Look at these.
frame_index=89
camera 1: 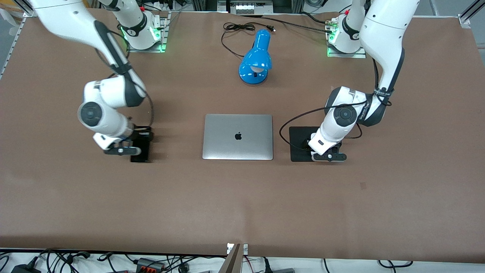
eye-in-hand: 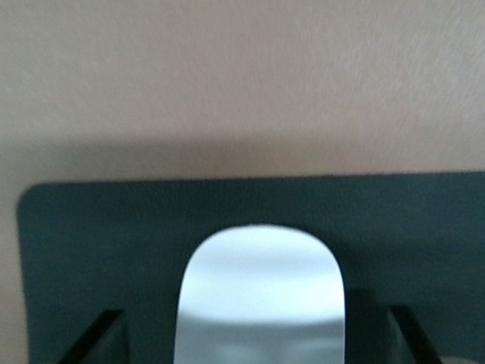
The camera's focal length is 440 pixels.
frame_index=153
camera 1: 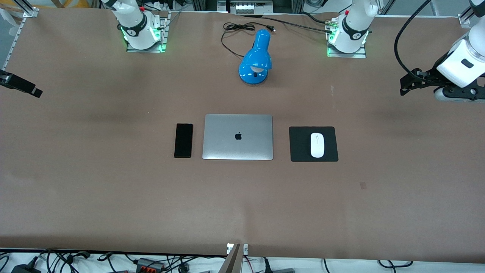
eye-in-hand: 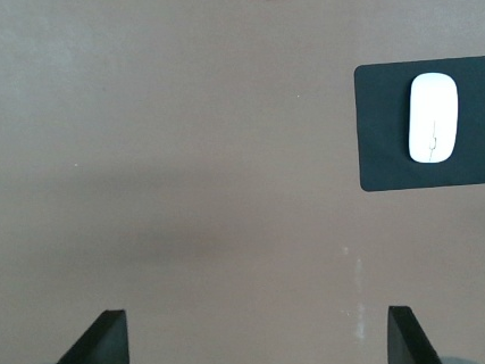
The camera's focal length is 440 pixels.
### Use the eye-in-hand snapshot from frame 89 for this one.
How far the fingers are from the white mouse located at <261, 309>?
~14 millimetres

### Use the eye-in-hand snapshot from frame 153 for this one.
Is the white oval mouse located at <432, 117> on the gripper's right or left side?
Right

